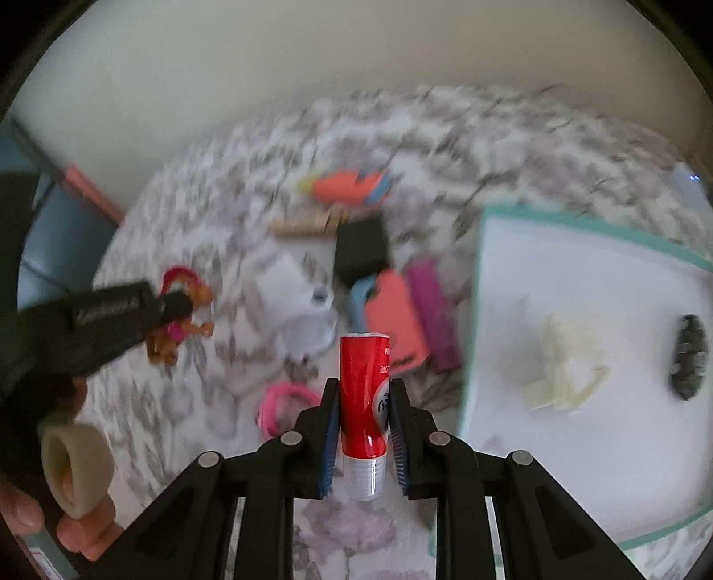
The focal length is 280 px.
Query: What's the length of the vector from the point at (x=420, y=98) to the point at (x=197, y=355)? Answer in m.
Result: 0.433
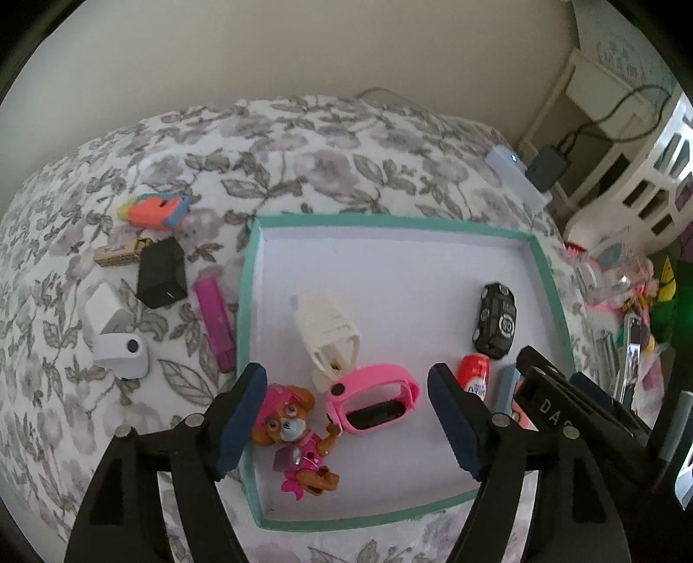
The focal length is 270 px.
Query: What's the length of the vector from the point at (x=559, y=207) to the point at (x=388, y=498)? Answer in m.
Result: 0.519
